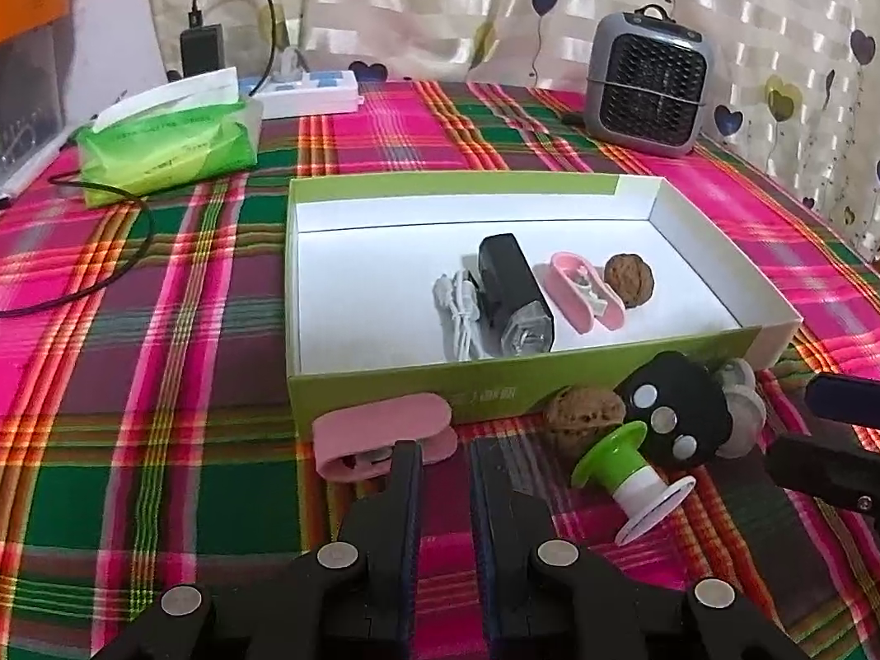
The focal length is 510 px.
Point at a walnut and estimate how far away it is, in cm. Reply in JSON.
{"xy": [630, 279], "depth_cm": 24.4}
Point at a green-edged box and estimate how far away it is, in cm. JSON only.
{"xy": [526, 364], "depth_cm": 17.8}
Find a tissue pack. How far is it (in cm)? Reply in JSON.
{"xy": [167, 146], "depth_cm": 30.6}
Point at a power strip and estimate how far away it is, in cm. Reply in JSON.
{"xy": [311, 92], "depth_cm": 43.0}
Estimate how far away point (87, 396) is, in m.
0.183
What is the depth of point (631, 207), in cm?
32.3
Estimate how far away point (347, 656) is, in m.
0.062
